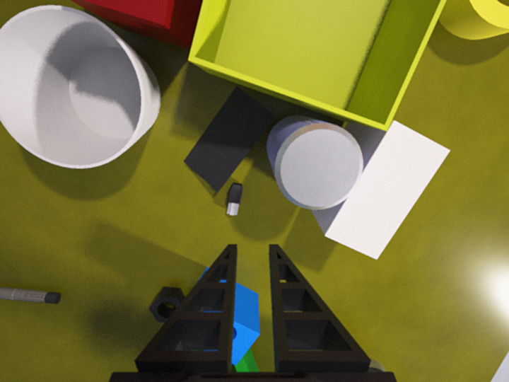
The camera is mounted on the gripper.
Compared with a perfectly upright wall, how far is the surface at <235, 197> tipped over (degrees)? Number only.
90

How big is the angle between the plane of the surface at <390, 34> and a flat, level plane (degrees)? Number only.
90

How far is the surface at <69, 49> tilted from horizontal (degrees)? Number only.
81

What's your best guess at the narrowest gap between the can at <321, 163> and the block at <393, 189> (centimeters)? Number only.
0.7

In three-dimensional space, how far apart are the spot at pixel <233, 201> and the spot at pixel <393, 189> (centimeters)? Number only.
16.8

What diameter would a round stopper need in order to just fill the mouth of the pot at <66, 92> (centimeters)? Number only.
11.6

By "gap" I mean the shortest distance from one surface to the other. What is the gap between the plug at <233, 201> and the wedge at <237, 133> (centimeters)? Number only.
0.9

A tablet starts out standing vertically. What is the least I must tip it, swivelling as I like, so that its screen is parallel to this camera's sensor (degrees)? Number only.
73

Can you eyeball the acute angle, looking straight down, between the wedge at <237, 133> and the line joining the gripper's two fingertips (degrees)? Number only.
53

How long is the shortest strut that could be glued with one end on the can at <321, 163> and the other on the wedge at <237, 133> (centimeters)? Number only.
0.6

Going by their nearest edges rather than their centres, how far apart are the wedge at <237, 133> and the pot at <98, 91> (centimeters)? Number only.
4.8

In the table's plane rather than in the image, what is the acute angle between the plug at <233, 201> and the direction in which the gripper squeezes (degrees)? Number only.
79

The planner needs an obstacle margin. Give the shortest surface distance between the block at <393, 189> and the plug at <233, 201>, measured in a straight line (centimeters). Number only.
7.4

